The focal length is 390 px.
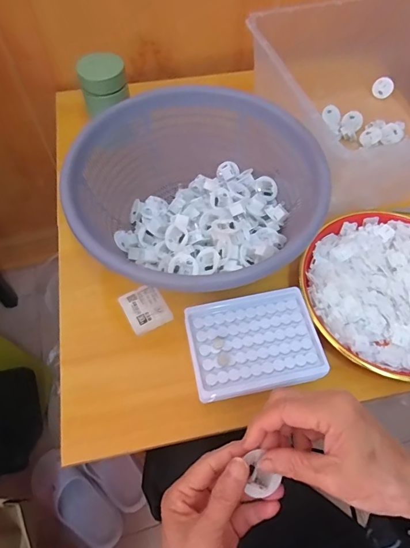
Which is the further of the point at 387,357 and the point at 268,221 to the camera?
the point at 268,221

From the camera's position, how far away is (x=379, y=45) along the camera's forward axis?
0.629 m

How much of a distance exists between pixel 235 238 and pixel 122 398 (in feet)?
0.704

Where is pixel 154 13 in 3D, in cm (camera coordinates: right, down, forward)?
(-8.1, -41.6, 62.1)

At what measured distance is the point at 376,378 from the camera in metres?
0.421

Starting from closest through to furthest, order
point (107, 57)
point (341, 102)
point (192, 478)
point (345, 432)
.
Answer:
1. point (345, 432)
2. point (192, 478)
3. point (107, 57)
4. point (341, 102)

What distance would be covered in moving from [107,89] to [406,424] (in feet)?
2.936

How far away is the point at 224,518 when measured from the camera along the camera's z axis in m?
0.258

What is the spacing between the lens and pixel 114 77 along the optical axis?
52.7 centimetres

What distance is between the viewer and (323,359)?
1.285ft

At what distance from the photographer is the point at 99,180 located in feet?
1.609

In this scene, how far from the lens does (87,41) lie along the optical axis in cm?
62.7

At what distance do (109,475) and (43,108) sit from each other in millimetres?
729

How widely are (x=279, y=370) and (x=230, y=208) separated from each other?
0.655 feet

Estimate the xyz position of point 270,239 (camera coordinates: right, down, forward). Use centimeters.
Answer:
(7.6, -4.0, 44.9)

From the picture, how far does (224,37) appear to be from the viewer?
0.683 m

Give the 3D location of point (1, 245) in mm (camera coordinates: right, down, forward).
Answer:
(-552, -77, 1054)

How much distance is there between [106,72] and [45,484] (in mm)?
733

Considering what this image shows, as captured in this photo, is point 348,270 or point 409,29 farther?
point 409,29

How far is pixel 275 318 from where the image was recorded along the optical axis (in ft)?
1.365

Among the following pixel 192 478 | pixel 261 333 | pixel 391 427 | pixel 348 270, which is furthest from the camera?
pixel 391 427

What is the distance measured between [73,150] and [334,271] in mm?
330
